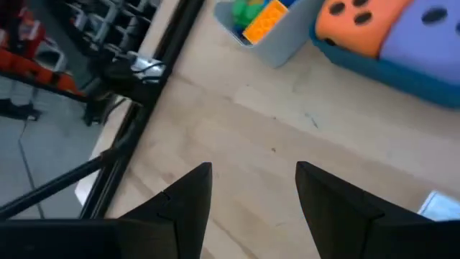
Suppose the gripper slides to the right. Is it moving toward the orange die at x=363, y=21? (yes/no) Yes.
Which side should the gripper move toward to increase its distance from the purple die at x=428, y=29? left
